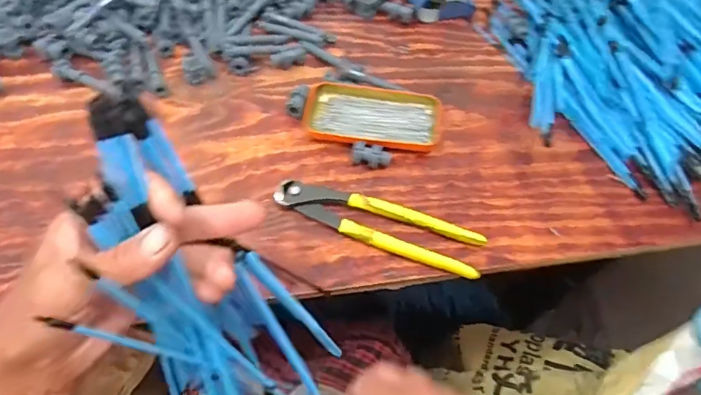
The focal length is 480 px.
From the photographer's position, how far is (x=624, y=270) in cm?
90.9

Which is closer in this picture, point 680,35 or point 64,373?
point 64,373

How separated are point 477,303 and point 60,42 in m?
0.862

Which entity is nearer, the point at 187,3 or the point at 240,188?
the point at 240,188

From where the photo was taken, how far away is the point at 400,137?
54.1 cm

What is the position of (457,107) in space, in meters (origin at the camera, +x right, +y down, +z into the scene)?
(0.130, -0.109, 0.583)

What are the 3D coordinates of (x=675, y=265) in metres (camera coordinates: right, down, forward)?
(0.551, 0.114, 0.805)

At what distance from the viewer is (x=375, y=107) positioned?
1.824 ft

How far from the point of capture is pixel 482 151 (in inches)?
21.07

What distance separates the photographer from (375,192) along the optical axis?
50.6cm

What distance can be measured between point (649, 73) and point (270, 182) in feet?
1.492

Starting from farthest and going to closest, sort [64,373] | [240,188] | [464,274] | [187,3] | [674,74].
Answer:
[187,3]
[674,74]
[240,188]
[464,274]
[64,373]

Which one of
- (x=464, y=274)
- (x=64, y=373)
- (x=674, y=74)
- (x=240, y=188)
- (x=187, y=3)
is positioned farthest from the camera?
(x=187, y=3)

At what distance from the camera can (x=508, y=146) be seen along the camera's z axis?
0.548 metres

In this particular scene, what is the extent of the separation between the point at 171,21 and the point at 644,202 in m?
0.593

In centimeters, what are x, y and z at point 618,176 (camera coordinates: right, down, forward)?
(29.8, -2.3, 53.0)

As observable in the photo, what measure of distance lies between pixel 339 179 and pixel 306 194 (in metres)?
0.045

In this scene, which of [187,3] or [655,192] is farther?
[187,3]

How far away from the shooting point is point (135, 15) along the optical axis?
1.987 feet

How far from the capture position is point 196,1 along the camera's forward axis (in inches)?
24.81

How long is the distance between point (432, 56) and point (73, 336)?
20.25 inches

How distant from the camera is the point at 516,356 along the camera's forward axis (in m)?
0.838

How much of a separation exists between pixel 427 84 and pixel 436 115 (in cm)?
7.4
